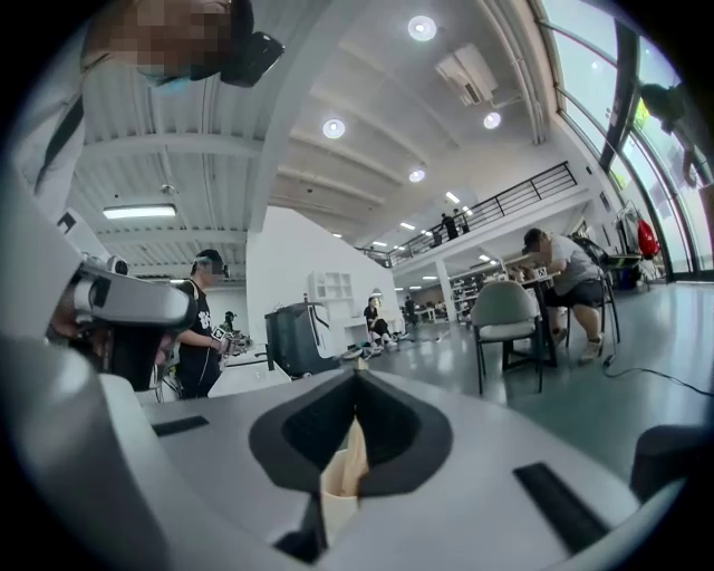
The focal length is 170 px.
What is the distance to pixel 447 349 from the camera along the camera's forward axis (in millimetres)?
2391

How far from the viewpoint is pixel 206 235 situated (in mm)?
2359

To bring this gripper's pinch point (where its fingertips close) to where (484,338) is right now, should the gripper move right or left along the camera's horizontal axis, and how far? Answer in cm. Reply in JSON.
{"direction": "right", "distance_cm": 93.1}

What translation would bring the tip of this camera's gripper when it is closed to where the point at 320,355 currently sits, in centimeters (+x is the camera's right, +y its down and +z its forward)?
(-54.8, 88.2, 212.4)

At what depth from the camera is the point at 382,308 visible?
4.485m

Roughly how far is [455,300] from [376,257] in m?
4.334

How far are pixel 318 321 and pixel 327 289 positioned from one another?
5.010 feet

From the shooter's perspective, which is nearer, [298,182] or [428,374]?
[428,374]

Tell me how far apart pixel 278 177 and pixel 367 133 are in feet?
11.701

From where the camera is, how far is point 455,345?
8.267 ft

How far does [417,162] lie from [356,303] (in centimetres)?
612.7

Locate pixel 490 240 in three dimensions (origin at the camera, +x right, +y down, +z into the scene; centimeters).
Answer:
(417.1, -155.0, 451.6)

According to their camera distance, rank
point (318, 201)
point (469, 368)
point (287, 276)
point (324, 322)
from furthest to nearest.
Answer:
1. point (318, 201)
2. point (287, 276)
3. point (324, 322)
4. point (469, 368)

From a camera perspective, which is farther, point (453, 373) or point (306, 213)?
point (306, 213)

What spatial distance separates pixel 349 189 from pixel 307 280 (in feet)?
16.876

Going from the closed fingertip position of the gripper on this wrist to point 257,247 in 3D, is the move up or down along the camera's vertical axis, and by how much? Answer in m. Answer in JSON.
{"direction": "up", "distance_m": 0.765}

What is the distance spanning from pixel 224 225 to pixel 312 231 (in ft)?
6.944

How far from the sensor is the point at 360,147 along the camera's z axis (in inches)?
192.84

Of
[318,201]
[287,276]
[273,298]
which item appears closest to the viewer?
[273,298]

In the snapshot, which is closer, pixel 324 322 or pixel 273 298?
pixel 324 322

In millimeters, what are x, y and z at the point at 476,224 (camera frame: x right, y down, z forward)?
(4143, -2273, 5082)

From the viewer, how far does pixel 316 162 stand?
5.169 meters

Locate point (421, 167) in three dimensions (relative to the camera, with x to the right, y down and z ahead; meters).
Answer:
(2.531, -5.040, 5.916)

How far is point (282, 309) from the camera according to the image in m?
2.258

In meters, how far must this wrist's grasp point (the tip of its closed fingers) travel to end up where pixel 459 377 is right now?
1.776

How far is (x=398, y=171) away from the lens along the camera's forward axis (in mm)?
6119

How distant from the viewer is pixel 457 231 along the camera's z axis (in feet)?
18.599
